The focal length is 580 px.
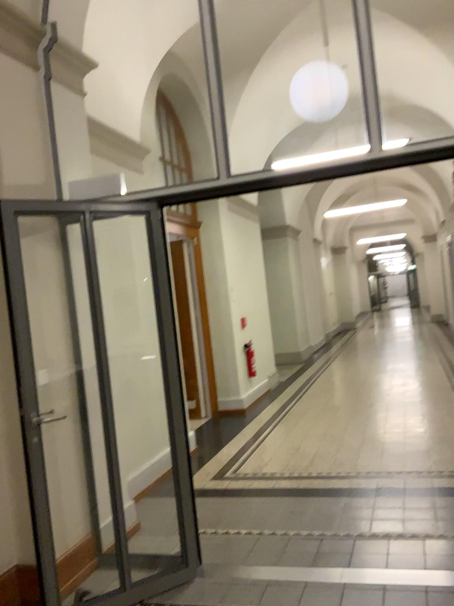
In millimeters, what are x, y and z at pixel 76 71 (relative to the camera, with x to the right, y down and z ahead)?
(-1006, -1542, 3837)

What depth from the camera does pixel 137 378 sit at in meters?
4.78

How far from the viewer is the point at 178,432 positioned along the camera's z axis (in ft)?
10.7

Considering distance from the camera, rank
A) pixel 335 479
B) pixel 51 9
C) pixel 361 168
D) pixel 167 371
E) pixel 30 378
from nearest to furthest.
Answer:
pixel 30 378 < pixel 361 168 < pixel 167 371 < pixel 51 9 < pixel 335 479

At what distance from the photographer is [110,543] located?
3.51 metres

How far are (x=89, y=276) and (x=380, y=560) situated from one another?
7.17ft

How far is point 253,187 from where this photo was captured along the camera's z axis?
3.17 m

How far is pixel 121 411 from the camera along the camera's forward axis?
4.59m

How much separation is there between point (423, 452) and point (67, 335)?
10.3ft

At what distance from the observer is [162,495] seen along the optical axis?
15.1ft

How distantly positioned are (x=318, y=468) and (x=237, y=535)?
131 centimetres

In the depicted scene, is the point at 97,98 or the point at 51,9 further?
the point at 97,98

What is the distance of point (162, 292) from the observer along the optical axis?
323cm

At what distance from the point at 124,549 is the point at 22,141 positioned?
7.66 feet

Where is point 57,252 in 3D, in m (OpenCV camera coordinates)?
(-0.99, -0.30, 3.36)

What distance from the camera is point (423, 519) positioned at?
12.0ft

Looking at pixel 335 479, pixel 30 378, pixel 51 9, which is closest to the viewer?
pixel 30 378

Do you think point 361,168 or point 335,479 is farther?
point 335,479

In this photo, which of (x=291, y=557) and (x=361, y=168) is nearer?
(x=361, y=168)

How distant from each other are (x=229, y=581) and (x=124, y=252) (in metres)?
2.20

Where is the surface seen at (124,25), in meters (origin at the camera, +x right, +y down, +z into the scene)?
(-0.88, -2.38, 4.93)

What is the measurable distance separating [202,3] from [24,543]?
311 cm

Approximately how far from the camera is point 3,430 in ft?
10.2
